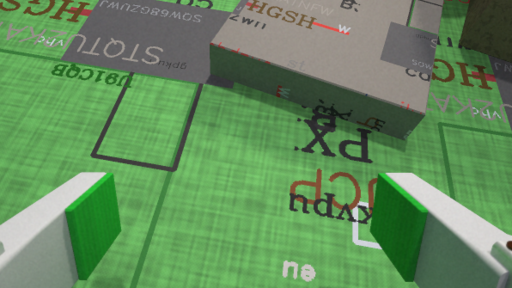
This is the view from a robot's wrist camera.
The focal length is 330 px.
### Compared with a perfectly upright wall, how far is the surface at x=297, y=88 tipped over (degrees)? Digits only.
0

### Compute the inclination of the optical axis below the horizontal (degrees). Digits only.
54

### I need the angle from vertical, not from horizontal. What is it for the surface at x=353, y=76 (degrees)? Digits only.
90

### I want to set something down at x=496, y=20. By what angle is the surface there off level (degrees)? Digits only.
90

